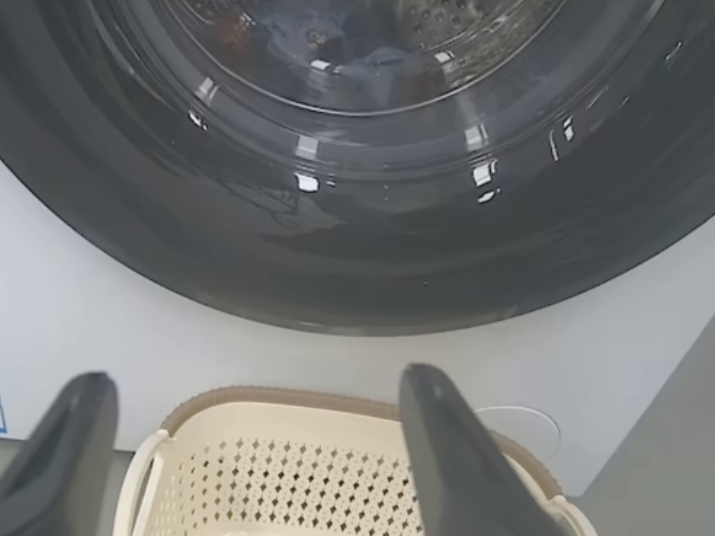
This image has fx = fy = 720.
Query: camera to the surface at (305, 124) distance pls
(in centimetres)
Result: roughly 42.8 cm
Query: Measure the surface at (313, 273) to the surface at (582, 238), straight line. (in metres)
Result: roughly 0.155 m
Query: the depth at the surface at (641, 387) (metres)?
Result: roughly 0.567 m
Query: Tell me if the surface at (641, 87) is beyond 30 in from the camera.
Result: nope
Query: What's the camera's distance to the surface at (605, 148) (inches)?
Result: roughly 15.9 in
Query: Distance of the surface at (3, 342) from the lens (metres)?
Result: roughly 0.488 m
